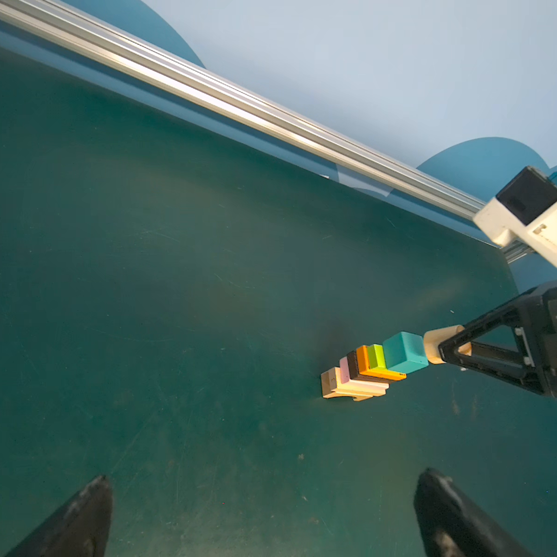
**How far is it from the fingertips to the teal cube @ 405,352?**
0.261 m

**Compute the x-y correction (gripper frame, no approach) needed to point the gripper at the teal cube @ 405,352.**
0.145 m right, 0.091 m down

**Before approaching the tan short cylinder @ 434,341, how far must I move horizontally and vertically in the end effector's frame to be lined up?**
0.158 m right, 0.066 m down

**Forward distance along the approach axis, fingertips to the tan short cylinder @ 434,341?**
0.176 m

